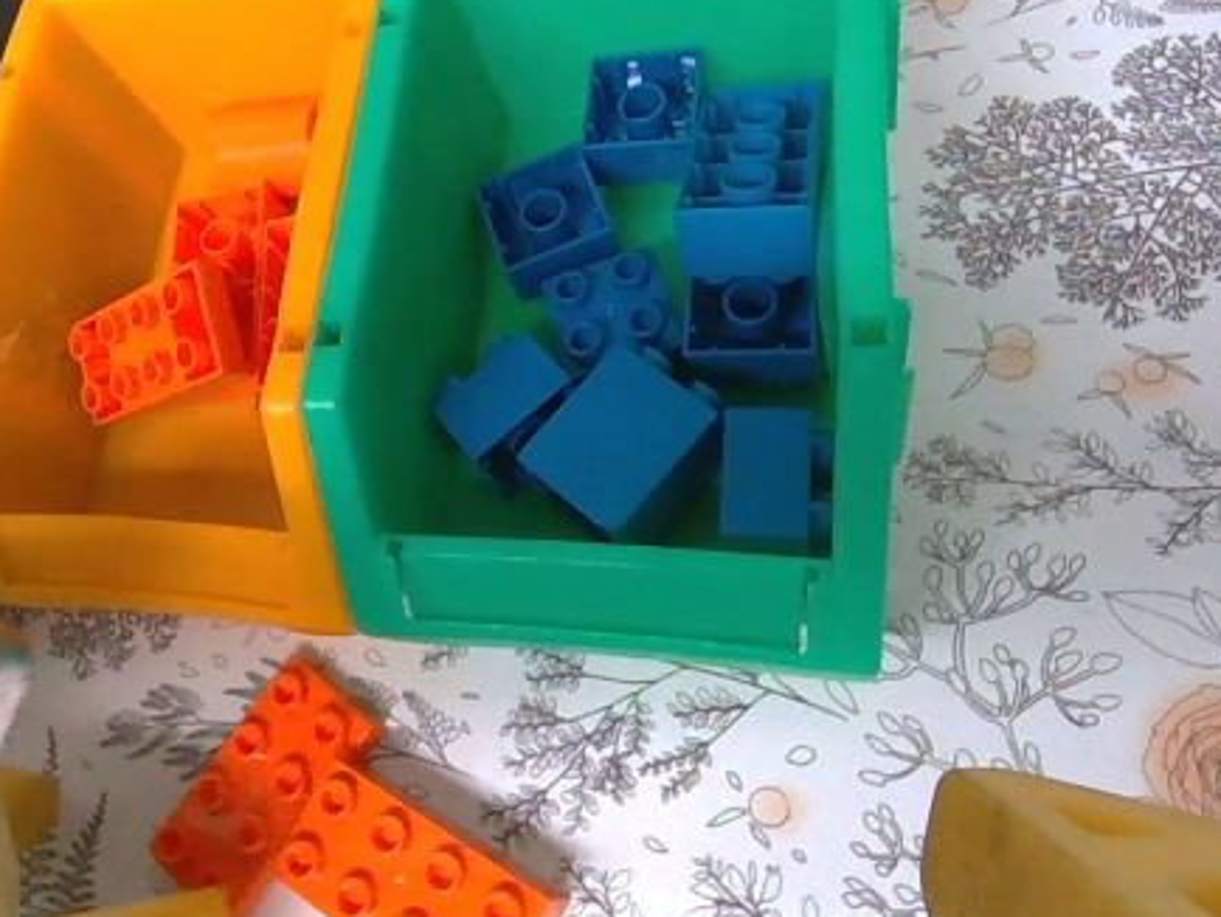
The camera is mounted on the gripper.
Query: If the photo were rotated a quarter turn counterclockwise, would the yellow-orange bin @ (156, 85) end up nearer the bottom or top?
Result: Bottom
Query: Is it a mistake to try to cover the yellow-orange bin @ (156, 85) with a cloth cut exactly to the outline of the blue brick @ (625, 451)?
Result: Yes
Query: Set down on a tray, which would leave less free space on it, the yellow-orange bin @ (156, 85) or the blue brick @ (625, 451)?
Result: The yellow-orange bin
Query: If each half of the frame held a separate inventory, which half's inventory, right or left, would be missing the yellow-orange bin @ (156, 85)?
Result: Right
